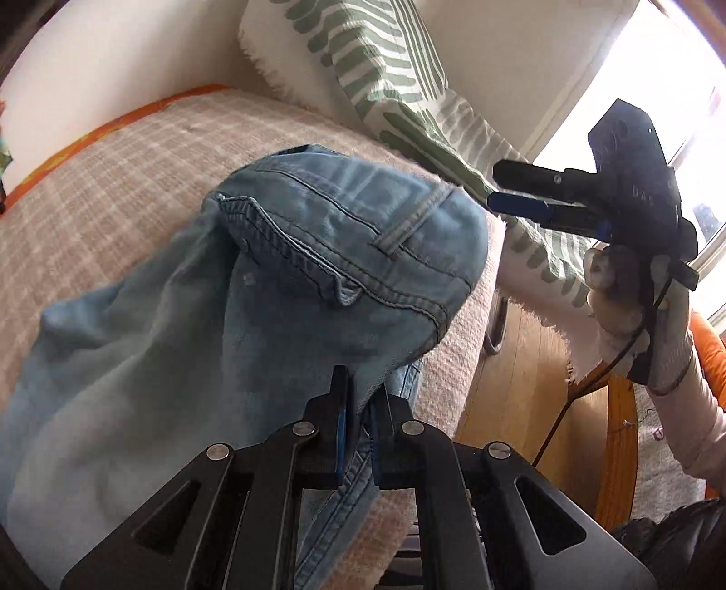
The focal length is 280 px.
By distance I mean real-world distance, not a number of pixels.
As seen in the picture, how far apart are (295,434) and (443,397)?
0.510ft

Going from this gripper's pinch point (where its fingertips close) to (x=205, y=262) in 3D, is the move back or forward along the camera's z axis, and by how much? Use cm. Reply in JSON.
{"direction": "forward", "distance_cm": 2.8}

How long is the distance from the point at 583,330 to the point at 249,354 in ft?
1.814

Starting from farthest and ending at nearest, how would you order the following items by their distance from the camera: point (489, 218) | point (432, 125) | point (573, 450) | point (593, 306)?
point (573, 450), point (432, 125), point (489, 218), point (593, 306)

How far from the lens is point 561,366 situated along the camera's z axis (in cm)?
106.1

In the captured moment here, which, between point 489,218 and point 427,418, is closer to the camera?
point 427,418

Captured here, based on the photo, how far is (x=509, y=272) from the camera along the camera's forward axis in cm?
42.3

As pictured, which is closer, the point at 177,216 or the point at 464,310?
the point at 177,216

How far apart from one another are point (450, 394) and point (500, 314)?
938 mm

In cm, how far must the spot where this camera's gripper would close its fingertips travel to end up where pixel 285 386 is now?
3.7

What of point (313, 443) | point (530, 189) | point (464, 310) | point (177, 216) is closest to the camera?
point (313, 443)

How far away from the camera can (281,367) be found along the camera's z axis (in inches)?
5.29

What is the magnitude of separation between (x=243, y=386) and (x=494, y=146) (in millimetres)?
855

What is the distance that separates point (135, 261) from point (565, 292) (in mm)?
579

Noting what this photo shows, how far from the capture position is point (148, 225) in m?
0.188

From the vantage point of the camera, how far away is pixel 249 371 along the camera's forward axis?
5.27 inches

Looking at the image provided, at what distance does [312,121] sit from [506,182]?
34.2 centimetres

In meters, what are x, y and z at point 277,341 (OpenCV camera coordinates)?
(-0.041, 0.022, 0.138)

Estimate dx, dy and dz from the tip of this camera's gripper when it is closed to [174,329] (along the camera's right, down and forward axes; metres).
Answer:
(-0.106, -0.017, 0.005)

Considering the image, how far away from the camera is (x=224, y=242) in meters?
0.171

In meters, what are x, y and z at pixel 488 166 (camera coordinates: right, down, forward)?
(0.360, -0.365, 0.643)

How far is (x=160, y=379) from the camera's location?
124 millimetres

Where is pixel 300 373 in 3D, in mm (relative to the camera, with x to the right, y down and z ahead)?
(-28, 37, 132)

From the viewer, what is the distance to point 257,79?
0.387 meters

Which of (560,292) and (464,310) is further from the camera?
(560,292)

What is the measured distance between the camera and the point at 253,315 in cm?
14.6

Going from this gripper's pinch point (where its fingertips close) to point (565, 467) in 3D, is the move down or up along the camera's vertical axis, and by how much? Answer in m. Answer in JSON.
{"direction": "down", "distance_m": 0.717}
